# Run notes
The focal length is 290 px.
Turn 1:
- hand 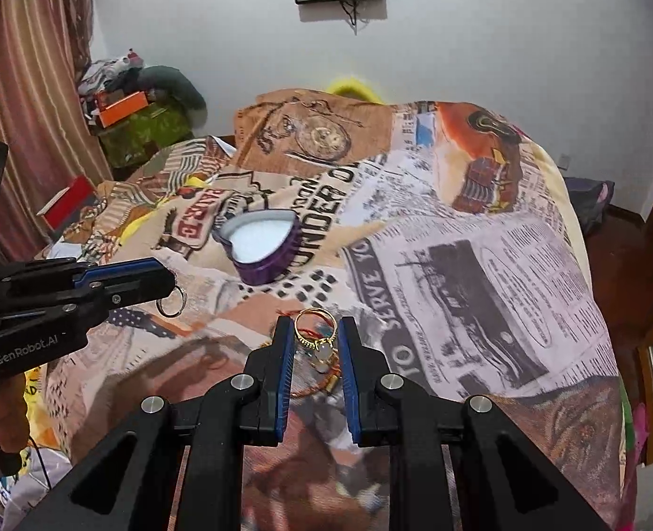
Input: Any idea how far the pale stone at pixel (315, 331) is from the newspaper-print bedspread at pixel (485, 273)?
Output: Approximately 18.2 centimetres.
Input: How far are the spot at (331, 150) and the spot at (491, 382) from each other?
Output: Approximately 56.1 centimetres.
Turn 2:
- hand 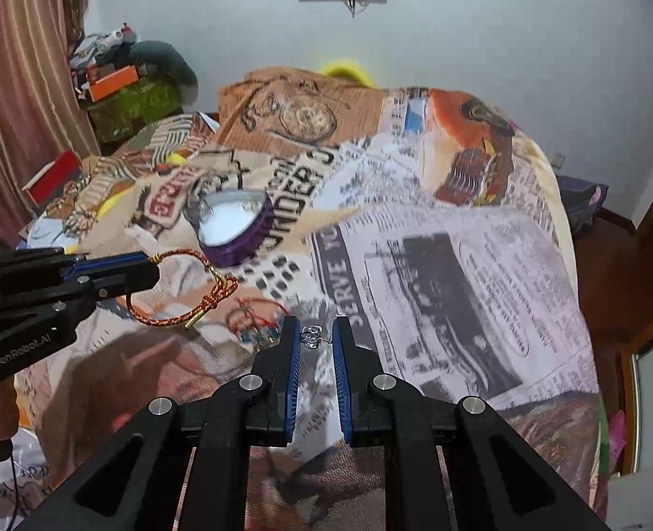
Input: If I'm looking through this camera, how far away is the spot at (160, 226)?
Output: Approximately 34.6 centimetres.
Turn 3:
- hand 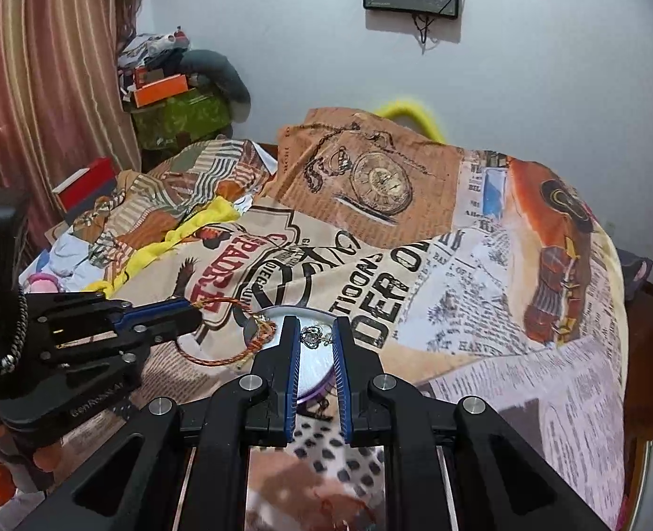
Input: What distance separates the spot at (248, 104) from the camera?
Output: Approximately 146.7 centimetres.
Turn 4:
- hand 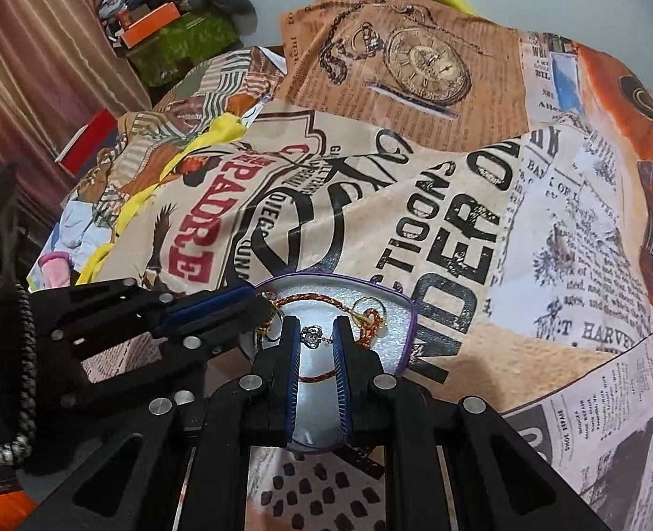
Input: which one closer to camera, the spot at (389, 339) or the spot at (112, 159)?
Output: The spot at (389, 339).
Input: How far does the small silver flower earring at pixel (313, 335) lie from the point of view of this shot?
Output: Approximately 15.3 centimetres.
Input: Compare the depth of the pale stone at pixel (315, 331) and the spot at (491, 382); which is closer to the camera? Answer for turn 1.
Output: The spot at (491, 382).
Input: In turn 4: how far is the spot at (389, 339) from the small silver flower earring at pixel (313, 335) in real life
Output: Approximately 4.0 centimetres.
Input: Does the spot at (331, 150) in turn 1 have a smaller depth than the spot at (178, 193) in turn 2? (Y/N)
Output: N.
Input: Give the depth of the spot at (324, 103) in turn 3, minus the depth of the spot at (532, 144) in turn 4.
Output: 111.6 centimetres.
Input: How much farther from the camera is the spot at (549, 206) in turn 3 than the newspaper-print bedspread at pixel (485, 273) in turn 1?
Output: 19.3 centimetres.
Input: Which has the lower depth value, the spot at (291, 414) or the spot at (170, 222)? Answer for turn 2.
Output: The spot at (291, 414).
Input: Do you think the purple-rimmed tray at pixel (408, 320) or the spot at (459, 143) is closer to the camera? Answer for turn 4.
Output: The purple-rimmed tray at pixel (408, 320).
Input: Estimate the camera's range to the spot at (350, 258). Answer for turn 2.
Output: Approximately 24.8 centimetres.
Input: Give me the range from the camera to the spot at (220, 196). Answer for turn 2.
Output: Approximately 33.5 centimetres.
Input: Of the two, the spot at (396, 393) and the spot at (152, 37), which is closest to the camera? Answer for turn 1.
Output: The spot at (396, 393).
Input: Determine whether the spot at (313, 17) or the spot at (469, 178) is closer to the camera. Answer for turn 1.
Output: The spot at (469, 178).
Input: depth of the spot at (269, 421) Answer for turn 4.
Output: Approximately 6.8 centimetres.
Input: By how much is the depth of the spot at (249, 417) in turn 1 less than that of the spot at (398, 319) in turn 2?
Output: 14.4 centimetres.
